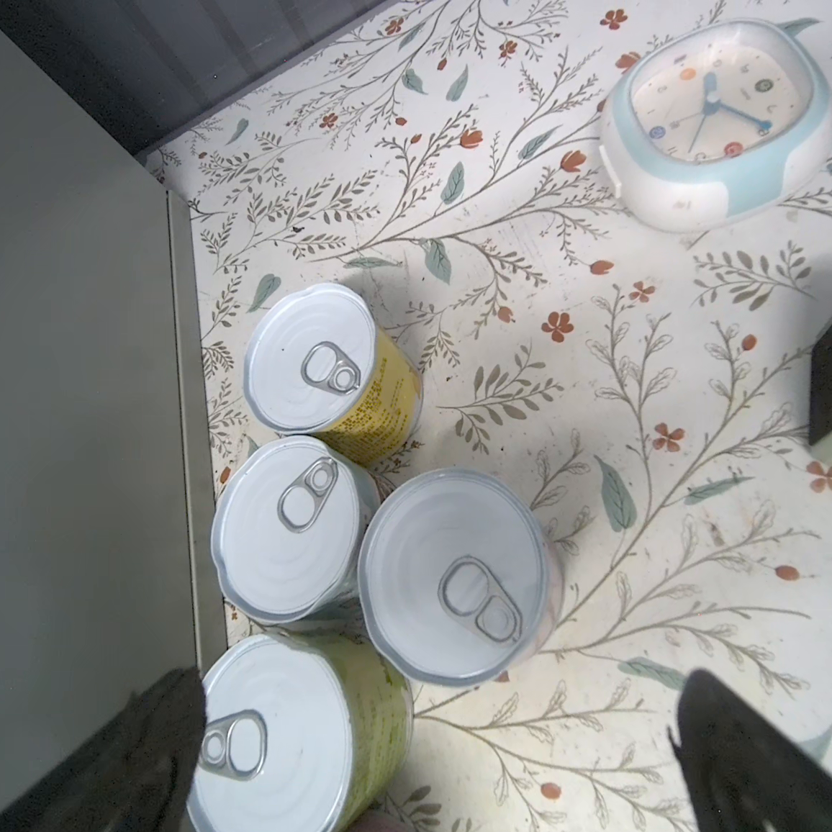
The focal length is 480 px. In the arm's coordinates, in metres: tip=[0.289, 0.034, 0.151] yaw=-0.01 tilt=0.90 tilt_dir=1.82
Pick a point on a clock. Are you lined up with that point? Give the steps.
Clock: at (717, 118)
Going straight down, the gripper lands at: (511, 669)
Gap right in the picture: about 0.117 m
Gap up in the picture: about 0.232 m
Picture right, in the arm's axes = (cos(yaw), sin(yaw)) = (cos(-0.01), sin(-0.01)) = (1.000, -0.010)
Picture up, in the arm's axes = (-sin(yaw), cos(yaw)) = (0.010, 1.000)
Move = gap right * picture right + gap up * picture up = 0.117 * (1.000, -0.010) + 0.232 * (0.010, 1.000) = (0.119, 0.231) m
New position = tip + move = (0.289, 0.034) + (0.119, 0.231) = (0.408, 0.265) m
Distance to move = sqrt(0.119^2 + 0.231^2) = 0.260 m
Lined up (within 0.02 m)? 0.260 >= 0.02, so no
